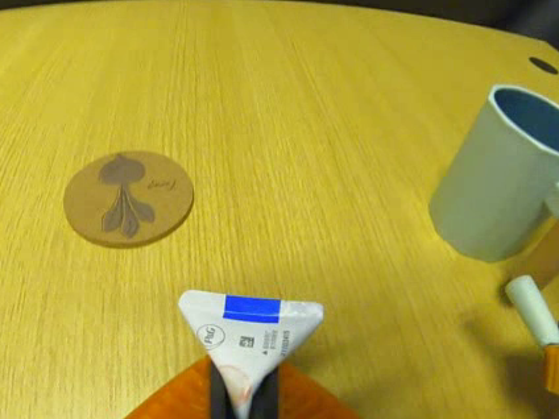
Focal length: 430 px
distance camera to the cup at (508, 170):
0.21 m
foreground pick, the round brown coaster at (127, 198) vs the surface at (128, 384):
the surface at (128, 384)
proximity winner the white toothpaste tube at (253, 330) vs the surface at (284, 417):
the surface at (284, 417)
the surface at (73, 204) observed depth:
0.26 m
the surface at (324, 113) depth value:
0.37 m
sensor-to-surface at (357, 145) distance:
0.34 m
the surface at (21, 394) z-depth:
0.16 m
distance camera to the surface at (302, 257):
0.25 m
